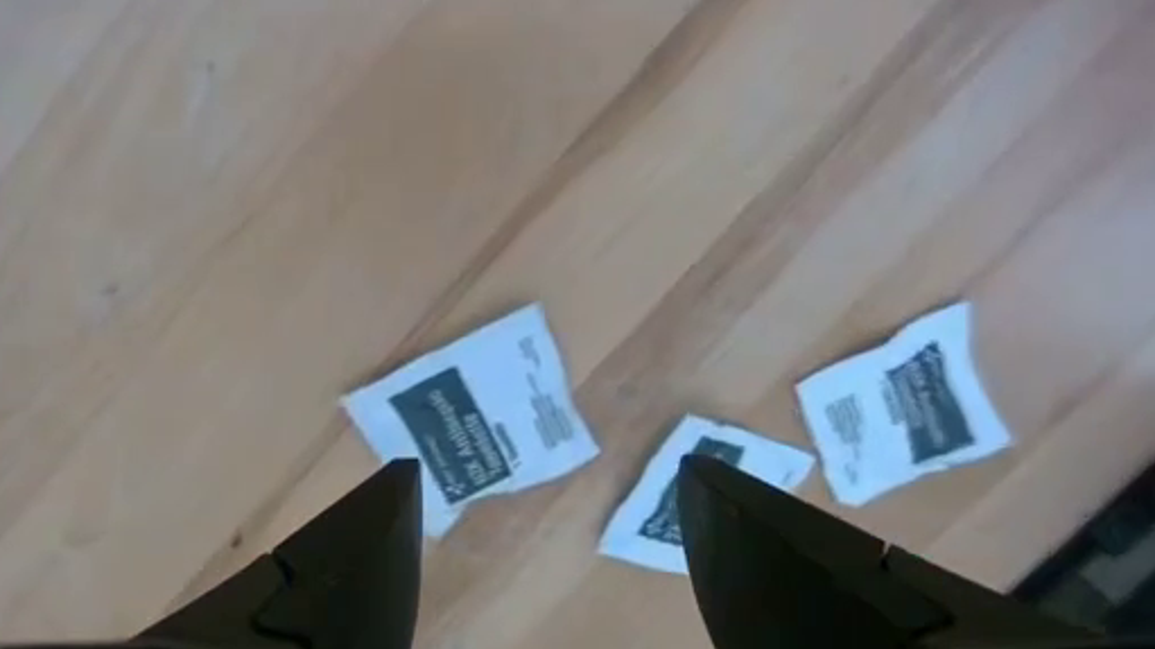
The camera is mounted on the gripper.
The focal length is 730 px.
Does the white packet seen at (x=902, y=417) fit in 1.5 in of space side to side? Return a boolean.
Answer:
False
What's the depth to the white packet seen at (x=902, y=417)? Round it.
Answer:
Approx. 22 cm.
